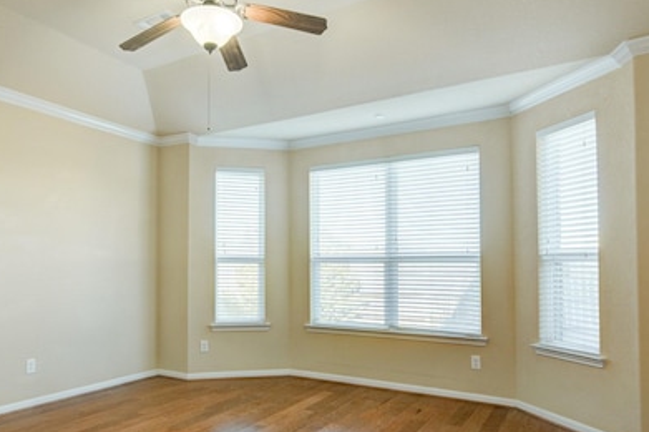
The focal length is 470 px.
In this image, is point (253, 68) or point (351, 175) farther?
point (351, 175)

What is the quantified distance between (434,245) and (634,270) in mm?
1719

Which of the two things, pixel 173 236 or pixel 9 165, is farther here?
pixel 173 236

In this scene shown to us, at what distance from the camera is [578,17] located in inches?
132

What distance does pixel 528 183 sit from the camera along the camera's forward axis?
4.26 m

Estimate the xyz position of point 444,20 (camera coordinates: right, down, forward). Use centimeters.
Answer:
(80, -133, 351)

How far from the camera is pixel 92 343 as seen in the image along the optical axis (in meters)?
4.34

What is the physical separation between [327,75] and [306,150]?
139cm

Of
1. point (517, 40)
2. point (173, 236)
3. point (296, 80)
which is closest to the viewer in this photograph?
point (517, 40)

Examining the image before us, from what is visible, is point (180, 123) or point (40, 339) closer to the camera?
point (40, 339)

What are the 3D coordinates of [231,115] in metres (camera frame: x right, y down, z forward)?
(-0.96, -1.00, 4.75)

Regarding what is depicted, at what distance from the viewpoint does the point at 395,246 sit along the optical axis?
4.90 metres

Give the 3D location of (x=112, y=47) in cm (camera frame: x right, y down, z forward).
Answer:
(-182, -142, 393)

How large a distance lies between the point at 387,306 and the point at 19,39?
13.2 ft

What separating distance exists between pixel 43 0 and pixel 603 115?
159 inches

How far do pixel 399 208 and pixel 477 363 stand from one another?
1.67 m

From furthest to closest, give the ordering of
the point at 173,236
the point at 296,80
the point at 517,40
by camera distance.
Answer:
the point at 173,236 → the point at 296,80 → the point at 517,40

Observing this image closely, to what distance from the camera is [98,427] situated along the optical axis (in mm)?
3299

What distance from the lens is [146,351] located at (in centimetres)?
492

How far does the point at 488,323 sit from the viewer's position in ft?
14.4

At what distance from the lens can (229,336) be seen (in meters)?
5.03

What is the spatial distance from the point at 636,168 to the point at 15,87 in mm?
4720

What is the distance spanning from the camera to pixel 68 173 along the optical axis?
4.30 metres
